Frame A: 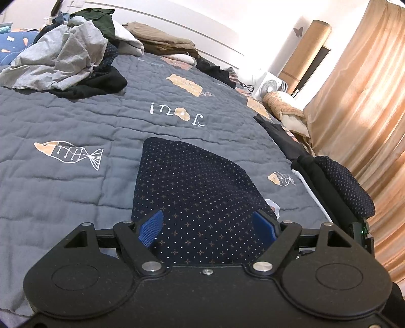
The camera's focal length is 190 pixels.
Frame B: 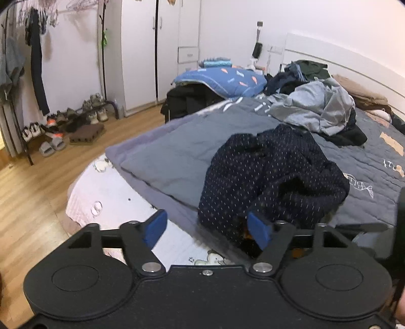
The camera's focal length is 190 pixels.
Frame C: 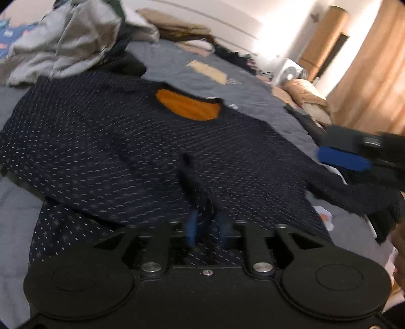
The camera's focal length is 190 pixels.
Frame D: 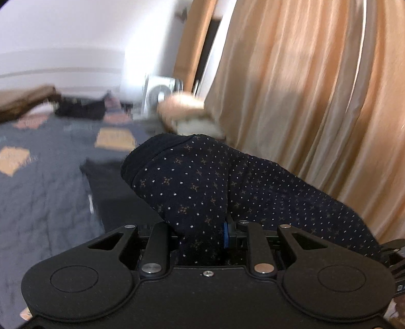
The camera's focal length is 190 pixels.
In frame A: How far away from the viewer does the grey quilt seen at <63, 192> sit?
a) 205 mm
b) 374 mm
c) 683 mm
a
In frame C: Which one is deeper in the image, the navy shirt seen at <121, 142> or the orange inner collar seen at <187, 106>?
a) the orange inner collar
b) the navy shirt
a
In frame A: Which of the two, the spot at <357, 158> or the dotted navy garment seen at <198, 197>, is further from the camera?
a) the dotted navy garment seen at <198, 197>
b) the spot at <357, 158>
b
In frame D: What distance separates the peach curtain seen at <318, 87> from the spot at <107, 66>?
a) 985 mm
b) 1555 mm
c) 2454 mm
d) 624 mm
b
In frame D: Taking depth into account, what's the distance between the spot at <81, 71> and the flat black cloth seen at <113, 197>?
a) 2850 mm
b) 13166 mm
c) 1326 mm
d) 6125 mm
c
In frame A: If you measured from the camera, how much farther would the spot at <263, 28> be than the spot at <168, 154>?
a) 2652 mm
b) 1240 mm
b
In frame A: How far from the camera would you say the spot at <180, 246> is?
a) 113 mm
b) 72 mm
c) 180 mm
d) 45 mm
c
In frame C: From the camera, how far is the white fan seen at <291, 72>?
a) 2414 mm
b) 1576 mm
b
